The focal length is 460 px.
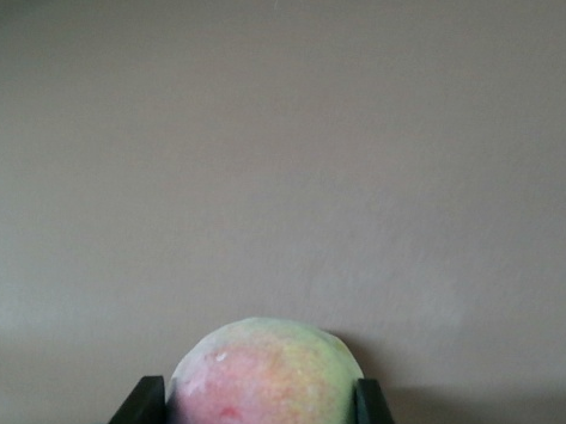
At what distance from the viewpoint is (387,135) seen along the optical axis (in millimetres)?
214

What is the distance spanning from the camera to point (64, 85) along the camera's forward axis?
307mm

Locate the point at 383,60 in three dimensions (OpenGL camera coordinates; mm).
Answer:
(49, 73, -225)

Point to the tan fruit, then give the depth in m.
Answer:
(263, 412), 0.130 m

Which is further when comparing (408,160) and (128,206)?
(128,206)

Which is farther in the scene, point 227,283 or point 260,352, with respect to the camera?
point 227,283

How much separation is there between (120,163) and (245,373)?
175 millimetres

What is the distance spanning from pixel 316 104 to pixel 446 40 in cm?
6.7

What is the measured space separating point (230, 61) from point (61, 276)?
155 millimetres

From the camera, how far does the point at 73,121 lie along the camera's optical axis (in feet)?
0.968

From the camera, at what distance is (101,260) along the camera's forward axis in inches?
10.19

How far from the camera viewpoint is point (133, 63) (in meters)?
0.288

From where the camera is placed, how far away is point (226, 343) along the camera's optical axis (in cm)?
15.0

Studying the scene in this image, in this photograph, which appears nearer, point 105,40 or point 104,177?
point 104,177

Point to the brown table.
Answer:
[303,146]

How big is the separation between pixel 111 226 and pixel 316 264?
0.406 ft

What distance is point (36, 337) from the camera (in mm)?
262

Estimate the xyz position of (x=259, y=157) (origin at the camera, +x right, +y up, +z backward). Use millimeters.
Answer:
(-12, 28, -237)

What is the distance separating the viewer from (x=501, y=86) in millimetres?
200
